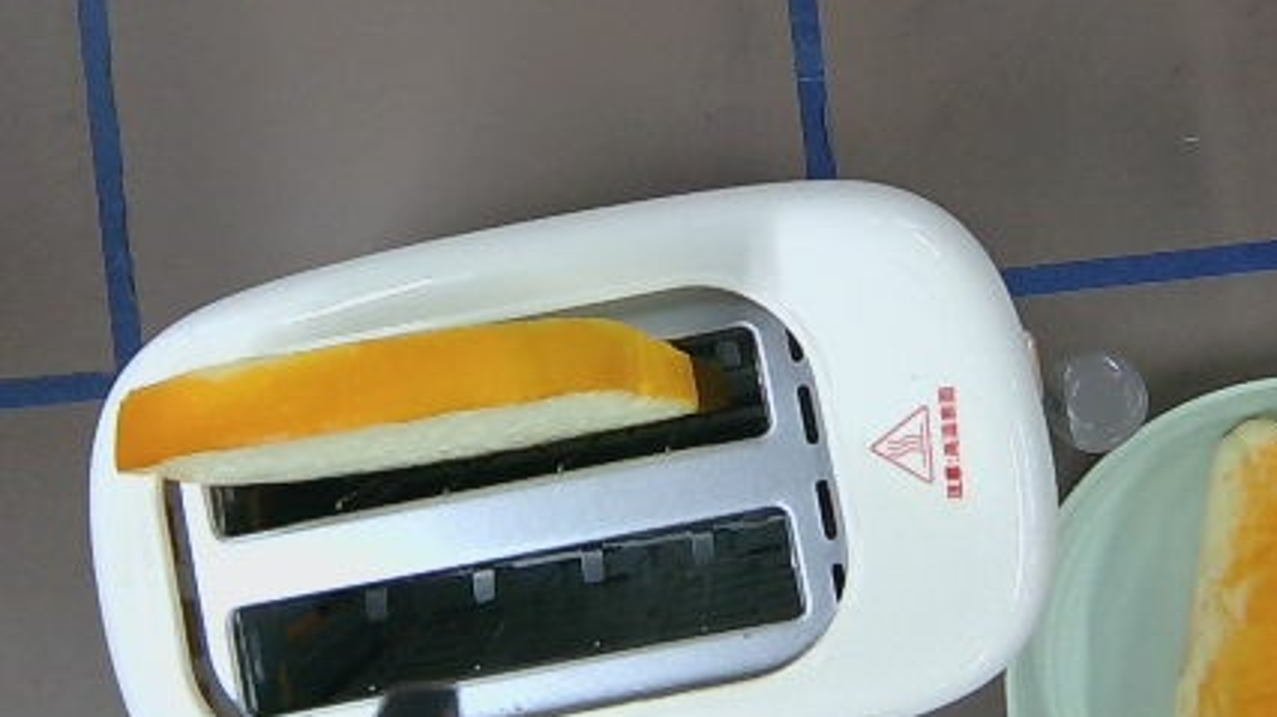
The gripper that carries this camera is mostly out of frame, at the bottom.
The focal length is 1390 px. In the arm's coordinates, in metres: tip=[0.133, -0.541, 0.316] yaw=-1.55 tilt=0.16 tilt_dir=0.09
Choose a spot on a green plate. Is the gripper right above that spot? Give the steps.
Green plate: at (1089, 685)
Going straight down, the gripper lands at: (837, 494)
Gap right in the image ~ 0.089 m
Gap up in the image ~ -0.092 m
Image right, in the arm's axes = (cos(yaw), sin(yaw)) = (cos(-1.55), sin(-1.55)) = (0.021, -1.000)
Image up, in the arm's axes = (-sin(yaw), cos(yaw)) = (1.000, 0.021)
Move = gap right * image right + gap up * image up = 0.089 * (0.021, -1.000) + (-0.092) * (1.000, 0.021) = (-0.090, -0.091) m
Target = tip + move = (0.133, -0.541) + (-0.090, -0.091) = (0.043, -0.632) m
Length of the move = sqrt((-0.090)**2 + (-0.091)**2) = 0.128 m
Lined up (within 0.02 m)? 0.128 >= 0.02, so no
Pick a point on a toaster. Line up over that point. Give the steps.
Toaster: at (789, 565)
Going straight down, the gripper lands at: (837, 494)
Gap right in the image ~ -0.011 m
Gap up in the image ~ -0.022 m
Image right, in the arm's axes = (cos(yaw), sin(yaw)) = (cos(-1.55), sin(-1.55)) = (0.021, -1.000)
Image up, in the arm's axes = (-sin(yaw), cos(yaw)) = (1.000, 0.021)
Move = gap right * image right + gap up * image up = -0.011 * (0.021, -1.000) + (-0.022) * (1.000, 0.021) = (-0.022, 0.011) m
Target = tip + move = (0.133, -0.541) + (-0.022, 0.011) = (0.111, -0.530) m
Length of the move = sqrt((-0.022)**2 + 0.011**2) = 0.025 m
Lined up already (within 0.02 m)? 0.025 >= 0.02, so no
